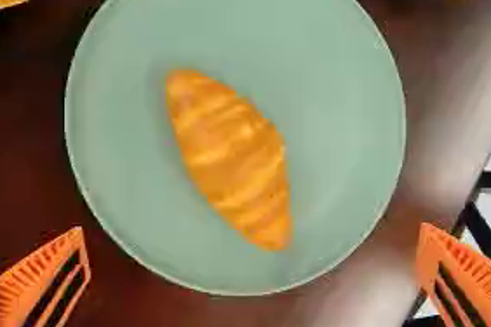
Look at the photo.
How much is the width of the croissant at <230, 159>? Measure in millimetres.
~66 millimetres

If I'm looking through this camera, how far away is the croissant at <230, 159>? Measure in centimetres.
~26.9 centimetres

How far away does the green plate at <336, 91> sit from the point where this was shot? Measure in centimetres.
~33.2 centimetres

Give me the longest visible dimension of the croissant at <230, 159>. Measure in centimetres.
~11.9 centimetres

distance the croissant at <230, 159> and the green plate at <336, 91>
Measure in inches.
~4.5 inches

